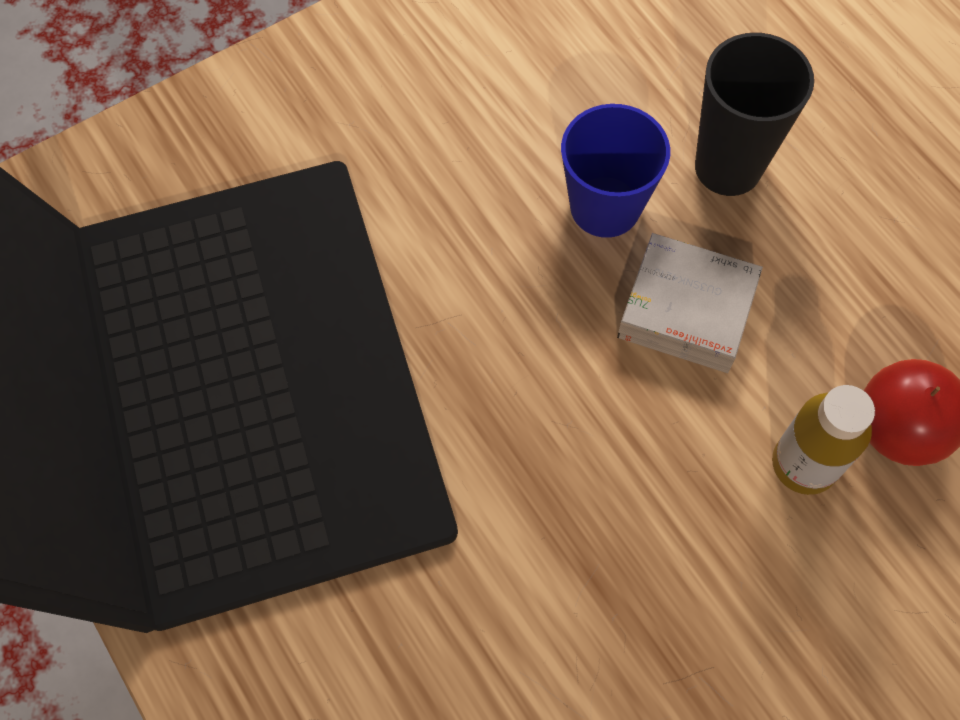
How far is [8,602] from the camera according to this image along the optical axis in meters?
0.596

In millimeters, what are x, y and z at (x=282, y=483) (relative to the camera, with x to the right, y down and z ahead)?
(-130, 81, 764)

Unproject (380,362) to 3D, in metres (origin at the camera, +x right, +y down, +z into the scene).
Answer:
(-0.069, 0.002, 0.799)

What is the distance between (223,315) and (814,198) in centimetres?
44.1

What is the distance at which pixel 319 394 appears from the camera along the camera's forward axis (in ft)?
2.592

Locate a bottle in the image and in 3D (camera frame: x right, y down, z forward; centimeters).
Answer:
(824, 440), at (20.8, 4.9, 70.0)

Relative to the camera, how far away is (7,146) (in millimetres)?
1735

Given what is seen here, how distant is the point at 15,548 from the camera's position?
60.9 cm

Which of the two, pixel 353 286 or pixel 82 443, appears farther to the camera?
pixel 353 286

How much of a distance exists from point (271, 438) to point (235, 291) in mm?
116

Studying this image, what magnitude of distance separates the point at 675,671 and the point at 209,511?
31.6 cm

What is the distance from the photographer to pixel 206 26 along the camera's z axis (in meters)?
1.821

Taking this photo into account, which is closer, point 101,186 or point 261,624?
point 261,624

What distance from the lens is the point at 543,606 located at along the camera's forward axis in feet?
2.441

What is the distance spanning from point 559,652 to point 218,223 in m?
0.388

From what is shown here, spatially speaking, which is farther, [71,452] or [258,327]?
[258,327]

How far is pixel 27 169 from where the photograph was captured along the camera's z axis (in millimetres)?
877

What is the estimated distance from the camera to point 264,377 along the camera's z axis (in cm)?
79.4

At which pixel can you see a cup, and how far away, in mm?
(751, 90), 830 mm
